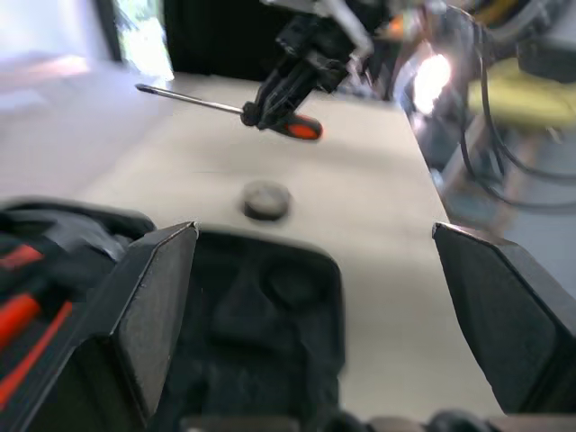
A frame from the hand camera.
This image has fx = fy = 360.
farthest of pixel [131, 408] and pixel [285, 278]:
Pixel [285, 278].
farthest of pixel [8, 226] and pixel [283, 182]:
Pixel [283, 182].
farthest of pixel [472, 261] and pixel [324, 71]:
Pixel [324, 71].
pixel [276, 200] camera depth:
345 mm.
